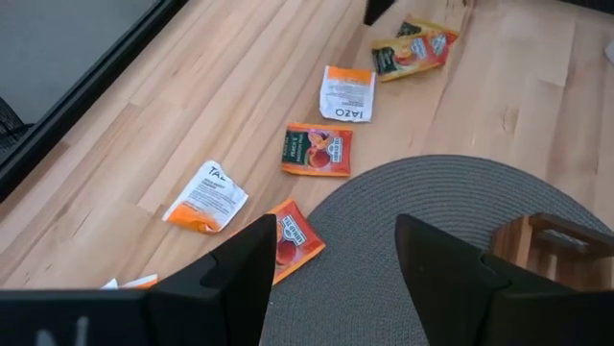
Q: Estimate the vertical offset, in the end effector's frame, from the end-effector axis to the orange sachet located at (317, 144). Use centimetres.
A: Down by 3.1 centimeters.
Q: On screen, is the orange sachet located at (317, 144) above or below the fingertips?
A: Above.
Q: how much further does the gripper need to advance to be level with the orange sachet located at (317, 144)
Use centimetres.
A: Around 24.5 centimeters.
